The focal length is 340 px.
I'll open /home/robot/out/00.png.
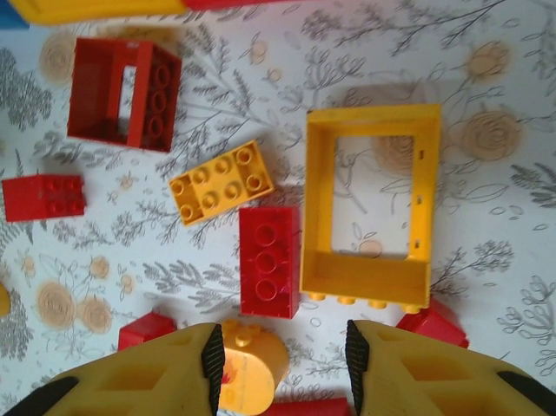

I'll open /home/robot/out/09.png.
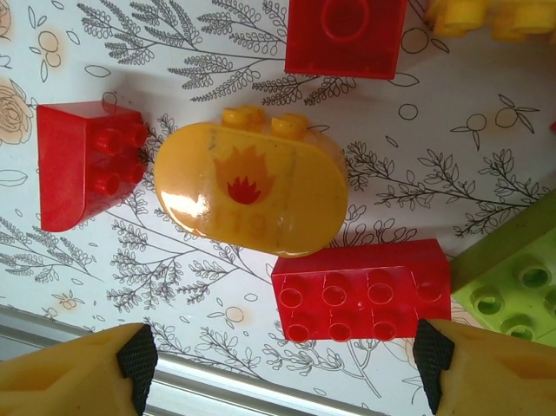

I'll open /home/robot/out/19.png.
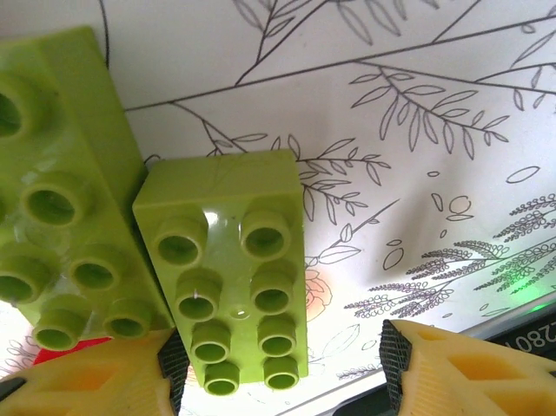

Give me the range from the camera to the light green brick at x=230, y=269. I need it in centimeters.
7.1 cm.
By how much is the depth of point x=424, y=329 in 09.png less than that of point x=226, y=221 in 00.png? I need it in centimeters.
13.7 cm.
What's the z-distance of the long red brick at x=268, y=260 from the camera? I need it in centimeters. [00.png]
19.6 cm.
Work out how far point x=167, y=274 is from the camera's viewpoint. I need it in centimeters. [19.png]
6.9 cm.
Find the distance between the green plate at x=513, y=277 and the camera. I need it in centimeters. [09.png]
11.1 cm.
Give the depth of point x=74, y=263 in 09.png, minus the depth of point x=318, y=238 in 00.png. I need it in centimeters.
-3.1 cm.
